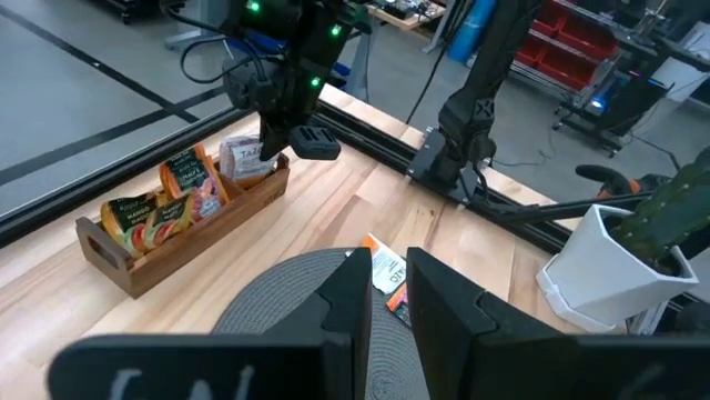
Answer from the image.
Query: Need depth of the spot at pixel (91, 27) from the camera.
(1) 2.34m
(2) 0.60m
(3) 1.18m
(4) 4.61m
Result: (1) 2.34m
Query: Estimate the distance between the camera and the spot at pixel (189, 282).
(1) 0.39m
(2) 0.62m
(3) 0.25m
(4) 0.96m
Result: (1) 0.39m
Query: Could you check which is nearer to the camera, the spot at pixel (659, 157) or the spot at pixel (104, 37)?
(1) the spot at pixel (104, 37)
(2) the spot at pixel (659, 157)
Result: (1) the spot at pixel (104, 37)
